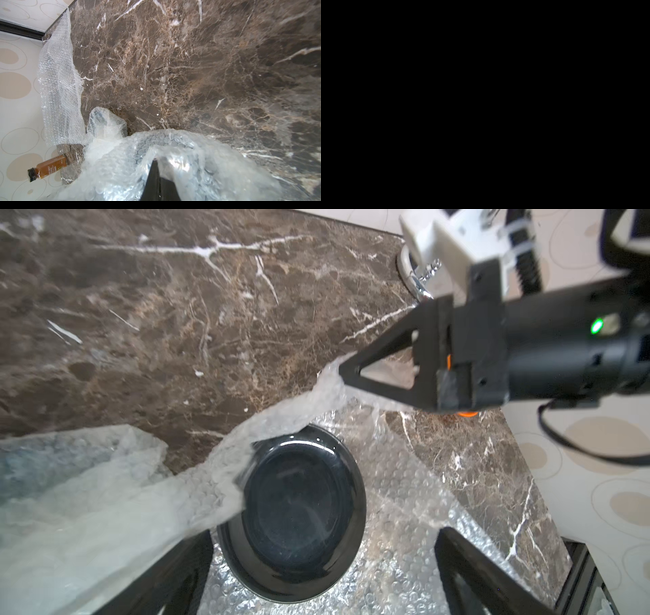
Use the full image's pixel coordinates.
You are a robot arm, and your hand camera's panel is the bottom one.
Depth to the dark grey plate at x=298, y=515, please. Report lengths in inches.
9.0
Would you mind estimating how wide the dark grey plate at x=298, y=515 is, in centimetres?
12.7
